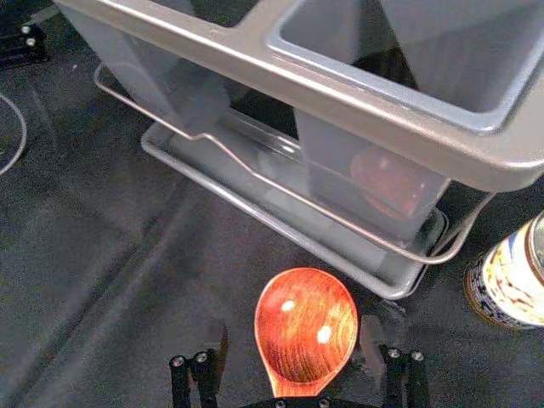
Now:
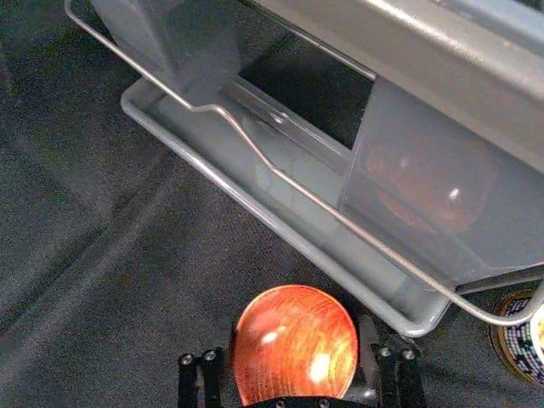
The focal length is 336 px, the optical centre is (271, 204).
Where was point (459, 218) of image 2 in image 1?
[379, 185]
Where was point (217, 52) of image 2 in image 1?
[208, 93]
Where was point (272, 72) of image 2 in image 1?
[260, 101]
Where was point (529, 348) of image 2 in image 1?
[485, 293]
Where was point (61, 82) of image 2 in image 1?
[93, 135]
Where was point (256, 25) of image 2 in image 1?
hidden
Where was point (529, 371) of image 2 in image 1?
[492, 313]
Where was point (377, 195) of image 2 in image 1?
[331, 181]
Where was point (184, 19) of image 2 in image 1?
[179, 75]
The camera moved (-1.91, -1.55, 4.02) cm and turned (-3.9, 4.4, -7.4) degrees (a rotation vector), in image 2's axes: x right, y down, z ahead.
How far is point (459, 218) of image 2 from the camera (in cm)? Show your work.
Same point in image 1: (379, 185)
Lens distortion: small
With the camera's turn undone = (379, 185) rotated by (3.9, -4.4, 7.4) degrees = (355, 175)
Shift in x = 355 - 459 = -104 px
Pixels from centre = 355 - 271 = 84 px
Depth = (focal length × move right - pixels from centre × move ahead) / shift = (336 × (-1.91) - 84 × 4.02) / (-104) = (-641.76 - 337.68) / (-104) = -979.44 / (-104) = 9.4 cm
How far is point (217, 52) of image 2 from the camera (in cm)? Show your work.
Same point in image 1: (208, 93)
Lens distortion: small
With the camera's turn undone = (208, 93) rotated by (3.9, -4.4, 7.4) degrees = (196, 56)
Shift in x = 196 - 217 = -21 px
Pixels from centre = 196 - 271 = -75 px
Depth = (focal length × move right - pixels from centre × move ahead) / shift = (336 × (-1.91) - (-75) × 4.02) / (-21) = (-641.76 - (-301.5)) / (-21) = -340.26 / (-21) = 16.2 cm
